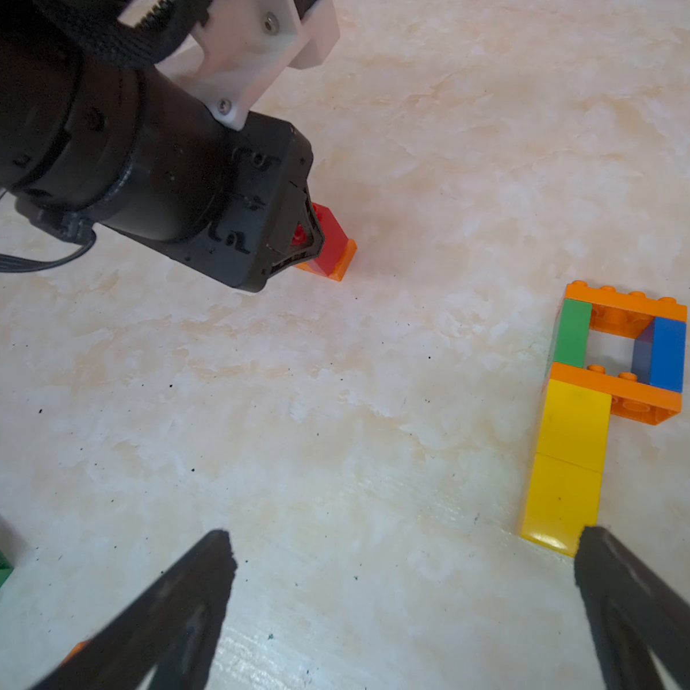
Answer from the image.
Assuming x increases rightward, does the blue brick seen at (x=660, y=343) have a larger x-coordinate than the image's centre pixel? yes
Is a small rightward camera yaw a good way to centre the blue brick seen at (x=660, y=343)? yes
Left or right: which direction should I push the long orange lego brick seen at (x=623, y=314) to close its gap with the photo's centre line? left
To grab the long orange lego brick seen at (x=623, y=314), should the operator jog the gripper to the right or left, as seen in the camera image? right
